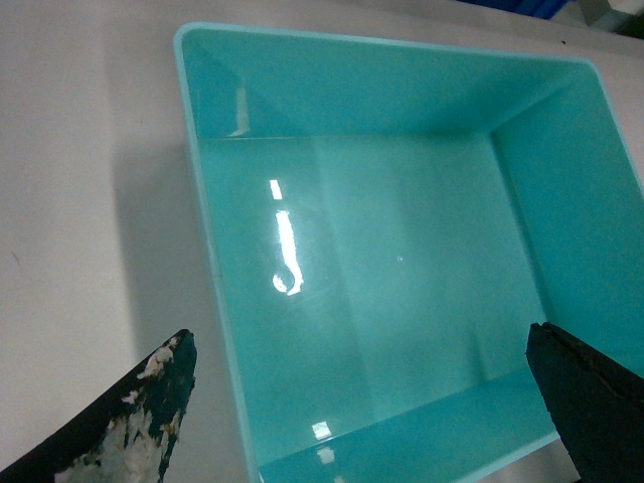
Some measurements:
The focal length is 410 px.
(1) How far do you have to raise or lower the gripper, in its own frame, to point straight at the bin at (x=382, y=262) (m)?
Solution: down by 0.097 m
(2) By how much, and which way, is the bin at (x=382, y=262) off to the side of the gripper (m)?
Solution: right by 0.032 m
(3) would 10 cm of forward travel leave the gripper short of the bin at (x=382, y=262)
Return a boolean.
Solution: true
